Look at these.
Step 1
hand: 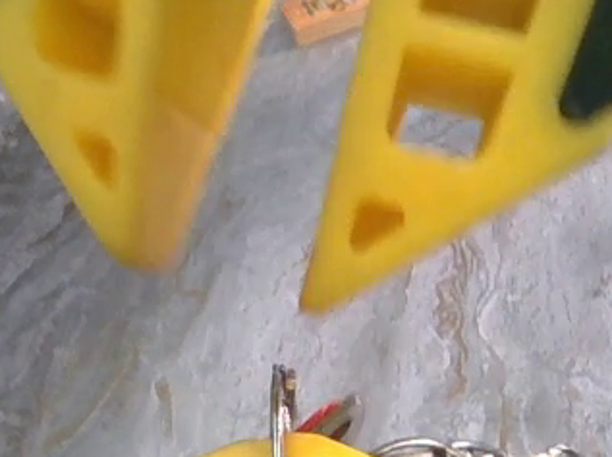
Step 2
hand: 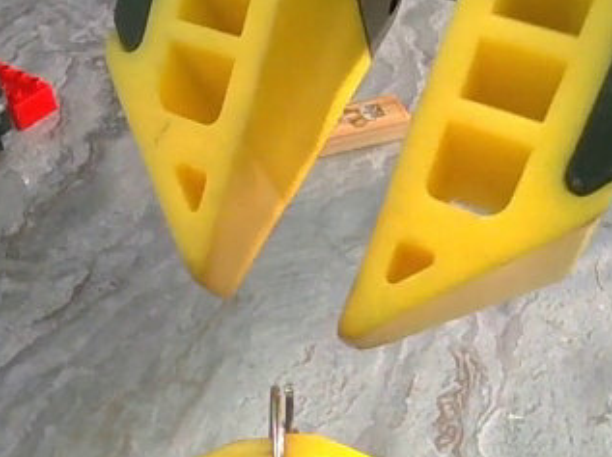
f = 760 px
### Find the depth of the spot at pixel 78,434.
The spot at pixel 78,434 sits about 12.5 in away.

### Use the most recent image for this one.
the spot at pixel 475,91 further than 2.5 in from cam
Yes

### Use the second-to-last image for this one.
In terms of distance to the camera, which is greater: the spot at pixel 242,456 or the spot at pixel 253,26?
The spot at pixel 253,26, it's more distant.

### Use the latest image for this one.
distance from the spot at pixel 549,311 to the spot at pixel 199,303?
approx 6.4 in

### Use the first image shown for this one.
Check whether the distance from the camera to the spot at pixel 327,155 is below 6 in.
No

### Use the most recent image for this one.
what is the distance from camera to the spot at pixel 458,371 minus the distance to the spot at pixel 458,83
The gap is 9.4 in.

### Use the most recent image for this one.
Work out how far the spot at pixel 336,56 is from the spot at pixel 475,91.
Roughly 1.6 in.

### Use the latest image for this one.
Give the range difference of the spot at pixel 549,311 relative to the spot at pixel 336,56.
The spot at pixel 549,311 sits 8.8 in further back.

